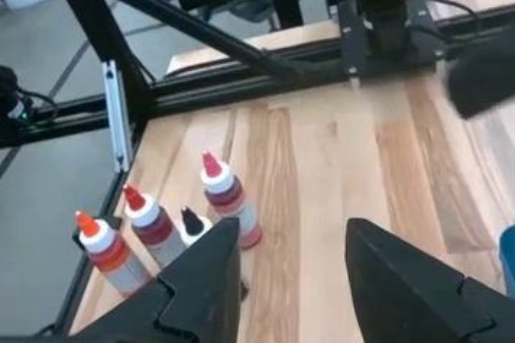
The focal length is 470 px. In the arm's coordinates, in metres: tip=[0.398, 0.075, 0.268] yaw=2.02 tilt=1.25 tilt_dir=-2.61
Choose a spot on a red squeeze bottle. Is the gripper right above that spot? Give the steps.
Red squeeze bottle: pixel (223, 187)
Going straight down, the gripper lands: below the image
Gap right in the image ≈ -0.084 m
Gap up in the image ≈ 0.234 m
Image right, in the arm's axes = (cos(yaw), sin(yaw)) = (cos(2.02), sin(2.02)) = (-0.434, 0.901)
Image up, in the arm's axes = (-sin(yaw), cos(yaw)) = (-0.901, -0.434)
Move = gap right × image right + gap up × image up = -0.084 × (-0.434, 0.901) + 0.234 × (-0.901, -0.434) = (-0.174, -0.177) m
New position = tip + move = (0.398, 0.075) + (-0.174, -0.177) = (0.224, -0.102) m
Length of the move = √((-0.174)² + (-0.177)²) = 0.248 m
Lined up (within 0.02 m)? 0.248 ≥ 0.02, so no
